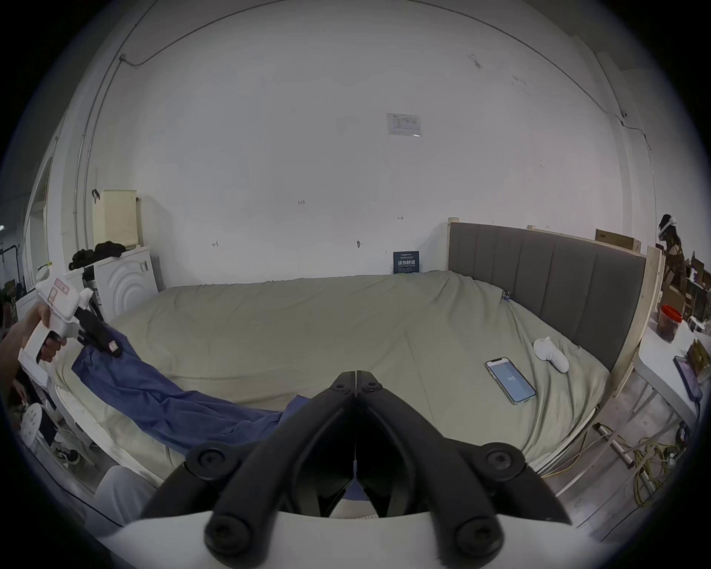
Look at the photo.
What distance separates pixel column 386, row 378 from the camera?
A) 29in
B) 17in
B)
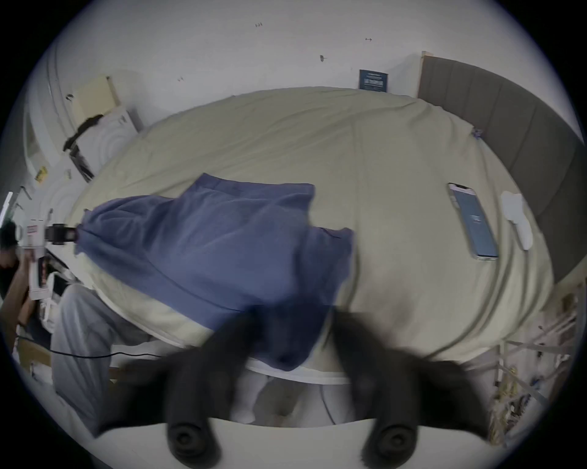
What distance separates pixel column 190, row 286 from the camera?
A) 8in
B) 3in
A)
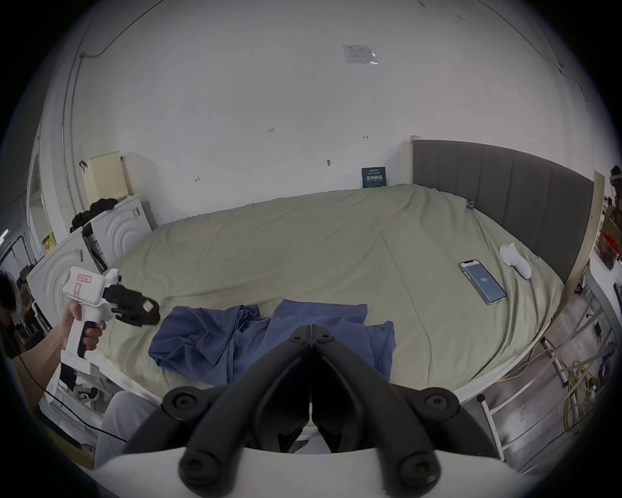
What distance separates pixel column 350, row 242 from the camera?
A) 21in
B) 11in
A)
